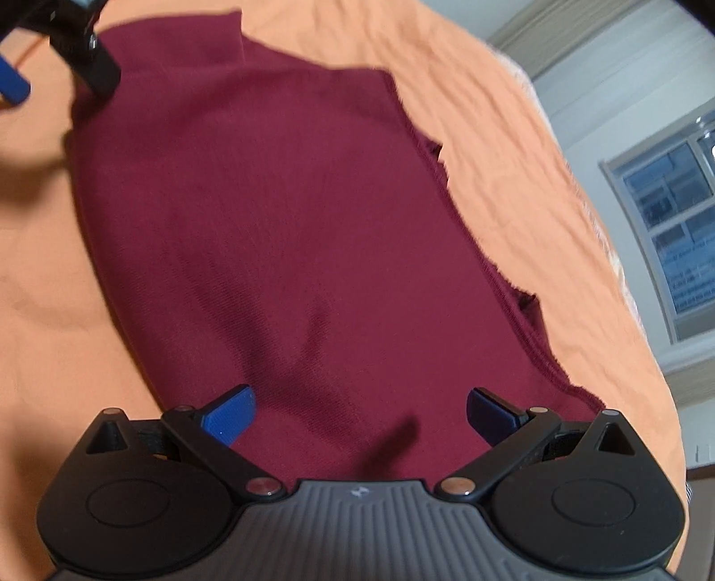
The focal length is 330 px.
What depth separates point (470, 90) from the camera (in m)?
0.40

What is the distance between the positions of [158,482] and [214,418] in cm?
4.1

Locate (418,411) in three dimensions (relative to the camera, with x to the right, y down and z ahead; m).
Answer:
(0.031, 0.054, 0.175)

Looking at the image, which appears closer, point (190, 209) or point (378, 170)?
point (190, 209)

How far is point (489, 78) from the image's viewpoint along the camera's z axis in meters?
0.42

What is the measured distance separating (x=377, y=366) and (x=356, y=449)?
0.04 meters

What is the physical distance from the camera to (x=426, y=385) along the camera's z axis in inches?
7.23

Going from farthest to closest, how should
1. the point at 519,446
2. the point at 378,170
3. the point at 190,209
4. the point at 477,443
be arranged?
the point at 378,170 → the point at 477,443 → the point at 190,209 → the point at 519,446

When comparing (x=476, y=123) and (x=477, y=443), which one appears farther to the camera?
(x=476, y=123)

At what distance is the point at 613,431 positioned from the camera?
0.07 m

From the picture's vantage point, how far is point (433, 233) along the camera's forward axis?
23.4 centimetres

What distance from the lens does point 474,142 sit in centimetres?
35.8

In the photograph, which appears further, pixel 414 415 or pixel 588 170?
pixel 588 170

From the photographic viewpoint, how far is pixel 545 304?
331mm

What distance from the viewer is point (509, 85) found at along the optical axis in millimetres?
446

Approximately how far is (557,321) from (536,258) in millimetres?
79

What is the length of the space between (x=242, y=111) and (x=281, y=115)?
0.03 m

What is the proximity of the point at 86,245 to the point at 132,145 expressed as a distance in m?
0.06

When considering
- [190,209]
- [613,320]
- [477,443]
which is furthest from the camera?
[613,320]

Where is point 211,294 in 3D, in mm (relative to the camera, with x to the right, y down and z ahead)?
(-67, -8, 138)

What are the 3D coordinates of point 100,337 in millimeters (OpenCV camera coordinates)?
(-121, 12, 118)

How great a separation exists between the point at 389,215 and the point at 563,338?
26.9 cm

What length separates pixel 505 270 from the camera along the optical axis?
11.67 inches
